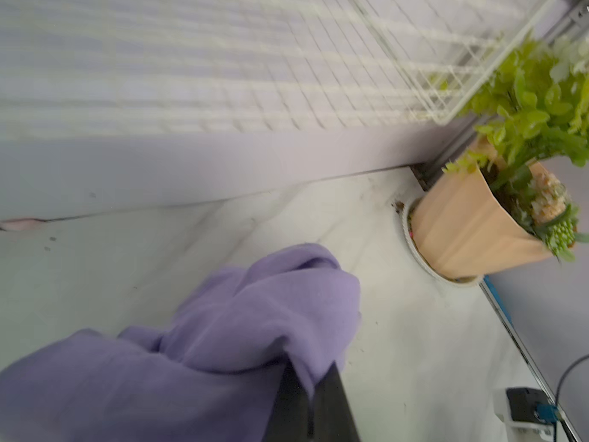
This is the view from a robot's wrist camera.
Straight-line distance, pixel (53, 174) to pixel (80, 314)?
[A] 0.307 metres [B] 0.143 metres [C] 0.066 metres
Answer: B
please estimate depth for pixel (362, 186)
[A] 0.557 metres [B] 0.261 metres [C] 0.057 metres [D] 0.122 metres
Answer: A
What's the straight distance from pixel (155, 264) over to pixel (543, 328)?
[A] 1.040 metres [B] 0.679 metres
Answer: B
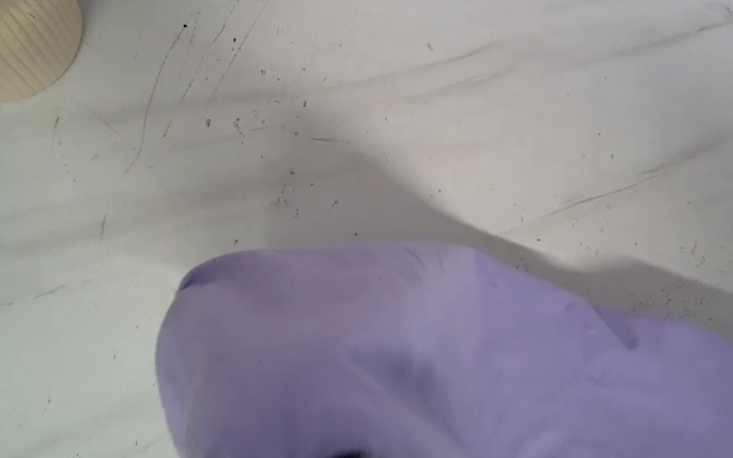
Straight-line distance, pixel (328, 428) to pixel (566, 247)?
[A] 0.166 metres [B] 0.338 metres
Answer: B
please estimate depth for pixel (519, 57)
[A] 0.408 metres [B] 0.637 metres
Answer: A
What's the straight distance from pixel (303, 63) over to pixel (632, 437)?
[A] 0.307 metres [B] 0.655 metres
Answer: A
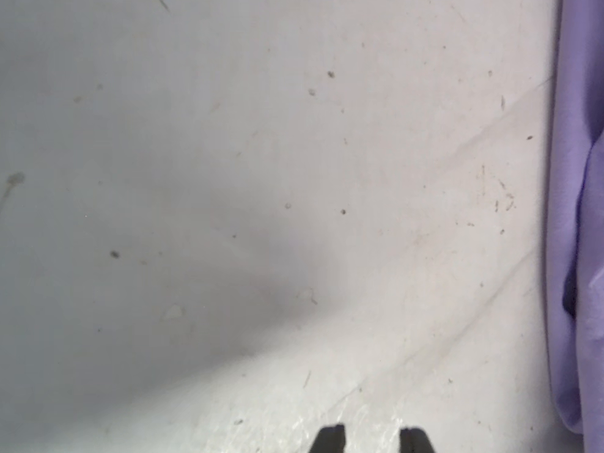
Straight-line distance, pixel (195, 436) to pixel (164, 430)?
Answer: 0.008 metres.
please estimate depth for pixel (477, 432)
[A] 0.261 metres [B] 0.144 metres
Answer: B
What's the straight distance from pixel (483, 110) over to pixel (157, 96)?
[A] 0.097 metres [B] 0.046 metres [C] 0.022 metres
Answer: A
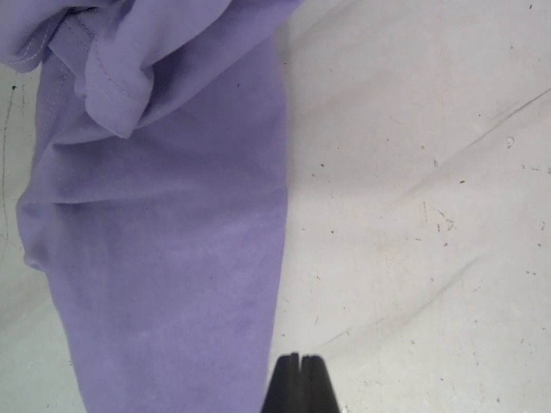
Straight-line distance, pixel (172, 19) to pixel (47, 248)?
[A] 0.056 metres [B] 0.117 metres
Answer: B
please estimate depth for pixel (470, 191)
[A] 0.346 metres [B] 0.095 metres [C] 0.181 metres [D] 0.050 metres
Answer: C
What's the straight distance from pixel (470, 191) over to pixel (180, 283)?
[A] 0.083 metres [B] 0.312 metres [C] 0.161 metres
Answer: C
